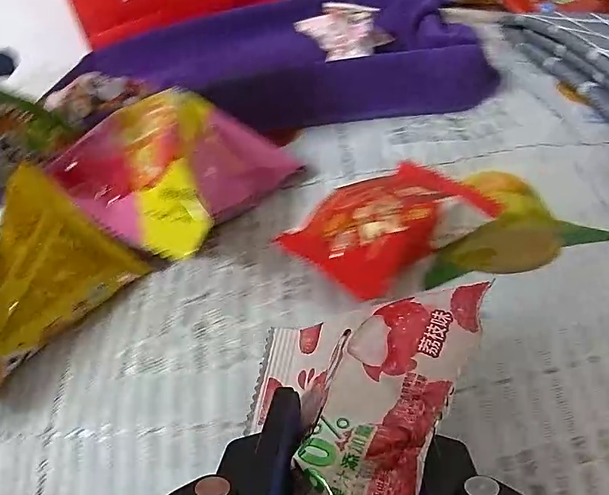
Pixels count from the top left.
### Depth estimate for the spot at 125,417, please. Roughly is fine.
14 cm

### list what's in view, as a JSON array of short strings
["white and pink snack packet", "small red packet", "pink and yellow packet", "yellow packet", "purple fabric item", "small pale pink wrapped item", "grey striped item", "printed table covering", "black gripper fingers"]

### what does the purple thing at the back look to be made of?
It looks like a soft fabric.

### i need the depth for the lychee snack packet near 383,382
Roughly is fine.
10 cm

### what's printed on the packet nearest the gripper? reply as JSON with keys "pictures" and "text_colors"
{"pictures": ["red fruit, one peeled to show white flesh"], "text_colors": ["white", "green"]}

